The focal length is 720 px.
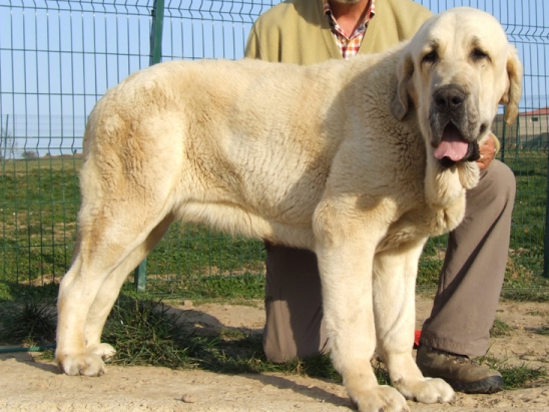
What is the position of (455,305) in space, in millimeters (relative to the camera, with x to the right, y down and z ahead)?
(915, 502, 3635)

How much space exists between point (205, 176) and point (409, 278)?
3.83 ft

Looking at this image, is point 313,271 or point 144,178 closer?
point 144,178

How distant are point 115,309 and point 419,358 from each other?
6.22ft

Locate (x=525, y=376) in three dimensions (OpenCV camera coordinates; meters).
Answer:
(1.26, 0.85, 3.60)

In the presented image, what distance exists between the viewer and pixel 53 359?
4037mm

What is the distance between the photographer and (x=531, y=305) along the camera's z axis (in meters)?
5.75

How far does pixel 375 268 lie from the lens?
3.55 m

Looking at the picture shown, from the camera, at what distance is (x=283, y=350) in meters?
4.08

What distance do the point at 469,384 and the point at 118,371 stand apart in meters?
1.78

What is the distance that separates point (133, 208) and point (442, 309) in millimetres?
1666

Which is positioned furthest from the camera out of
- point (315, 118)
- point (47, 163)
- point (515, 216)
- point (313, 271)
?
point (515, 216)

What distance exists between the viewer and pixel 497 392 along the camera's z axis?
133 inches

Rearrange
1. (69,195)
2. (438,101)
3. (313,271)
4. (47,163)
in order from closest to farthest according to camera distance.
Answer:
(438,101) → (313,271) → (47,163) → (69,195)

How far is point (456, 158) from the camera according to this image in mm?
2936

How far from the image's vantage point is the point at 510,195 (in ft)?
12.1

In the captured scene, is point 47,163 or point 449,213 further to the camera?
point 47,163

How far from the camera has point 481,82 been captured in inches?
118

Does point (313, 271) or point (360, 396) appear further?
point (313, 271)

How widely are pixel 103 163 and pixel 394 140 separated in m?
1.51

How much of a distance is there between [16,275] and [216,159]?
3.34 metres

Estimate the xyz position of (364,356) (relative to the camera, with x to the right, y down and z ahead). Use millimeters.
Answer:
(386, 647, 3097)

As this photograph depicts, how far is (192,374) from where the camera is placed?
150 inches
